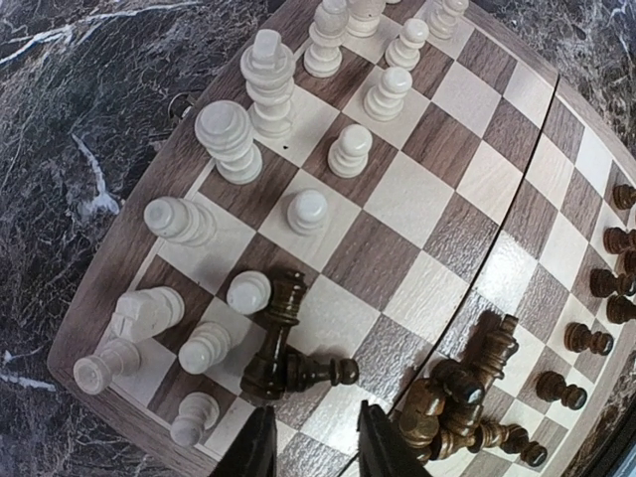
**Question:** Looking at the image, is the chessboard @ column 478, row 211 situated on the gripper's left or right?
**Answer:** right

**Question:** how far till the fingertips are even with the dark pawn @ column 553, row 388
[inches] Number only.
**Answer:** 1.0

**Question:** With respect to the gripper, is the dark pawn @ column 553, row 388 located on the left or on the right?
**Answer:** right

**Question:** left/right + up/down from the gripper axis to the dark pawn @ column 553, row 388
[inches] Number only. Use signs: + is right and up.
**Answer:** [4.6, -1.2]

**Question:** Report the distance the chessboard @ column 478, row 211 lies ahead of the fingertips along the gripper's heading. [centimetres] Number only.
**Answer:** 6.9

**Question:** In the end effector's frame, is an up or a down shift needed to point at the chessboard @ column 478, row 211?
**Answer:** up

